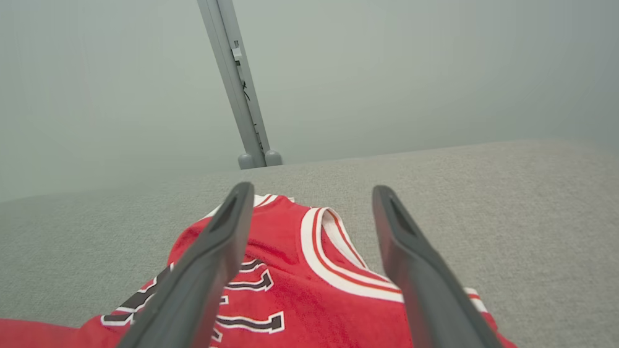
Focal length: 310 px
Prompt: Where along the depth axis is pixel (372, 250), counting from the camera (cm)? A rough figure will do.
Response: Pixel (372, 250) sits about 26cm away.

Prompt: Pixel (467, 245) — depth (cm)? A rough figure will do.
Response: 25cm.

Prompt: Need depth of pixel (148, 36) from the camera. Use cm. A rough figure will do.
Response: Somewhere near 63cm.

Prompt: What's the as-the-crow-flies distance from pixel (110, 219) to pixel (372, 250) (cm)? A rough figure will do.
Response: Close to 33cm.

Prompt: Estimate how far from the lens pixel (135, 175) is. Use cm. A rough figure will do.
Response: Somewhere near 82cm.

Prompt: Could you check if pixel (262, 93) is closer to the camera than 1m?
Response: Yes

